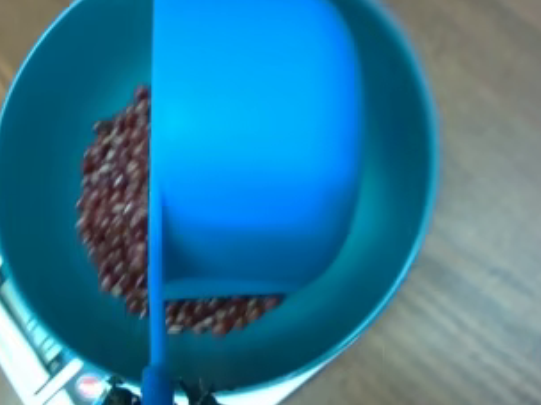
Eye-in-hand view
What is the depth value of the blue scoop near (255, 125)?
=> ~0.101 m.
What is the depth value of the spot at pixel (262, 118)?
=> ~0.101 m.
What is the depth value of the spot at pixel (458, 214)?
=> ~0.290 m.
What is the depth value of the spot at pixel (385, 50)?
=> ~0.209 m.
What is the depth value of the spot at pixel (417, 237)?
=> ~0.187 m.
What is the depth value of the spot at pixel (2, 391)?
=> ~0.308 m.
